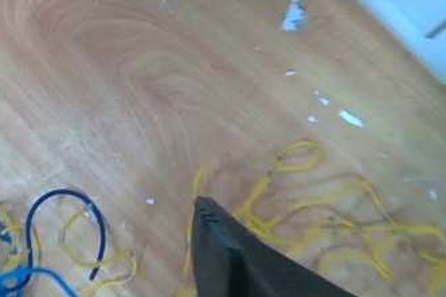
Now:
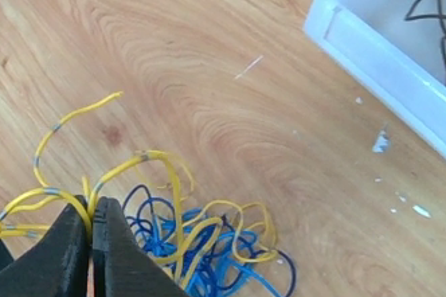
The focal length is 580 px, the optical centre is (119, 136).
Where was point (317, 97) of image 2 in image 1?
out of view
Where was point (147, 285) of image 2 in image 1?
on the gripper
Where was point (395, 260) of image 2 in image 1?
[313, 190]
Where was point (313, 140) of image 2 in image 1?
[193, 13]
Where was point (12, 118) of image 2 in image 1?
out of view
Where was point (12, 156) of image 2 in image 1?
out of view
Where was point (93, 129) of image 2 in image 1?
out of view
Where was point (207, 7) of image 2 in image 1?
out of view
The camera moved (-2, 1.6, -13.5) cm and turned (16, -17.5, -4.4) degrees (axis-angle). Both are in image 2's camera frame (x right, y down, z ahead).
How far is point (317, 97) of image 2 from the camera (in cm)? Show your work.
Same point in image 1: out of view, so can't triangulate
Estimated depth: about 34.4 cm
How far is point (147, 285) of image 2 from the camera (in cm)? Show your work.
Same point in image 1: it moves with the camera, so can't triangulate
Estimated depth: about 8.8 cm
